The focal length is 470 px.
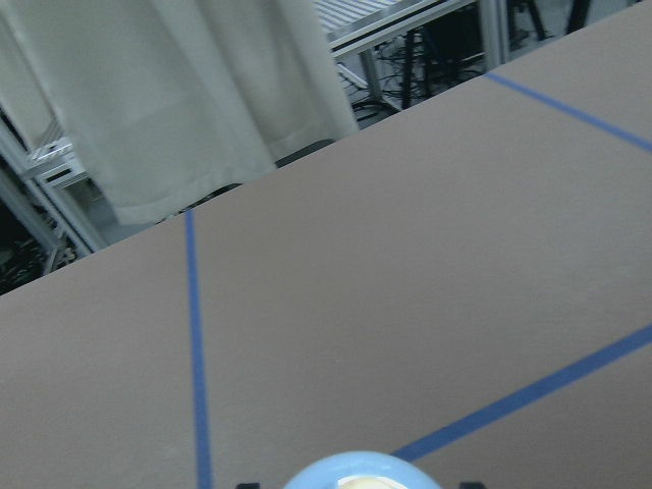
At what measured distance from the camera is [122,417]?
36.8cm

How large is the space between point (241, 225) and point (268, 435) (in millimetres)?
262

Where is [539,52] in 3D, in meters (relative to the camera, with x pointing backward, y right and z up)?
(-0.587, 0.265, 0.241)

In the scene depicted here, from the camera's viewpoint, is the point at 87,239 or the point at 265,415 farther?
the point at 87,239

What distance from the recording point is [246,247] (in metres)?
0.487

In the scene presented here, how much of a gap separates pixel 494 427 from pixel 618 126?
0.313m

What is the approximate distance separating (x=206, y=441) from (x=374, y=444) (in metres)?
0.120

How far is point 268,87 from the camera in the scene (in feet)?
3.589

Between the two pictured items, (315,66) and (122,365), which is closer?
(122,365)

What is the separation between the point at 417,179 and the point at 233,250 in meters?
0.200

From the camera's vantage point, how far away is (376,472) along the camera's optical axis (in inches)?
7.15

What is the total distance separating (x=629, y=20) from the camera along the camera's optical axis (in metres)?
0.569

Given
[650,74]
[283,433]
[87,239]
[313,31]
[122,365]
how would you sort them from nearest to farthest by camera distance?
[283,433] < [122,365] < [650,74] < [313,31] < [87,239]

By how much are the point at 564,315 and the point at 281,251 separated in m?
0.256

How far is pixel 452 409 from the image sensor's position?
0.280 m

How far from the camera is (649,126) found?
410mm

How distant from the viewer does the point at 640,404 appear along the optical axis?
0.808ft

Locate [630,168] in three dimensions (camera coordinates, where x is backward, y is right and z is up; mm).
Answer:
(-380, 245, 63)

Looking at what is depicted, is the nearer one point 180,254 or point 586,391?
point 586,391

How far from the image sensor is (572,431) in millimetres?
248

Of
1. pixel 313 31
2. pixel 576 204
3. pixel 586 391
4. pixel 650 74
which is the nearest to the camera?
pixel 586 391

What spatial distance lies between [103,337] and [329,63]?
2.624 ft

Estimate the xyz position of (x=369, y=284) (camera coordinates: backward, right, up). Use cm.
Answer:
(-38.4, 3.5, -3.1)
